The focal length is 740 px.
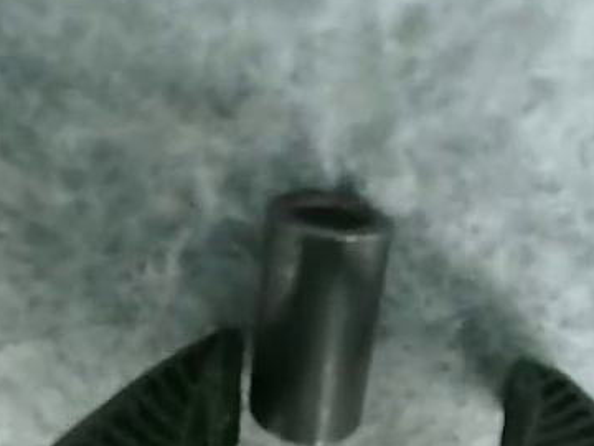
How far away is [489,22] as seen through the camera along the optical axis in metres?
0.110

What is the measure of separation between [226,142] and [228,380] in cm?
3.9

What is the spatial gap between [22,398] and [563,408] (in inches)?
3.89

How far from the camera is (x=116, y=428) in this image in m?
0.101

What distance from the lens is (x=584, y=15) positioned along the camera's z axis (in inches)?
4.26

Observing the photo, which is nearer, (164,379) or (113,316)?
(164,379)

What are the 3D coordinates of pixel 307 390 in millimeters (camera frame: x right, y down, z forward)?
(2, 28, 123)

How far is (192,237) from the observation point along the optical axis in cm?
12.8

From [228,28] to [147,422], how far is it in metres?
0.059

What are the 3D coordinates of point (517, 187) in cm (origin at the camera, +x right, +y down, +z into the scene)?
(3.5, -0.6, 11.9)

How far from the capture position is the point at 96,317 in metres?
0.136

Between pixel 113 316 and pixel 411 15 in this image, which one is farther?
pixel 113 316

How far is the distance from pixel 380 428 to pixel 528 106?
65 mm

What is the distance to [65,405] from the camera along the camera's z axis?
0.145 meters

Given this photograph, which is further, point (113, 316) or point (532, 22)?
point (113, 316)

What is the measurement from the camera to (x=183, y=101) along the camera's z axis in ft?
0.390

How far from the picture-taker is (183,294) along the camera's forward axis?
13.3cm

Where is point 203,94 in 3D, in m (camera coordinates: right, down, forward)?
(-0.015, -0.020, 0.118)

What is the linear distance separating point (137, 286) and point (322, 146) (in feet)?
0.139

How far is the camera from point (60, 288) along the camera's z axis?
0.134 metres

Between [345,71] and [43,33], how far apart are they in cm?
4.8
